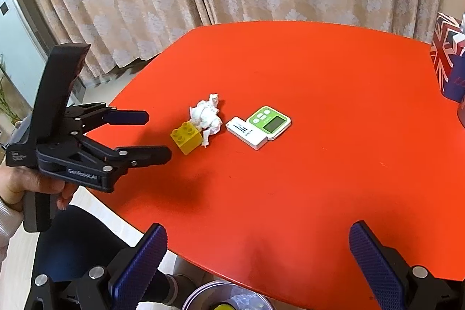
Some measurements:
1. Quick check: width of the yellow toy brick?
3.3 centimetres.
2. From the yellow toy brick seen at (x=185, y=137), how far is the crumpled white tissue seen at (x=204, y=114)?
4.2 centimetres.
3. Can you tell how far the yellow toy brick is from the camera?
27.2 centimetres.
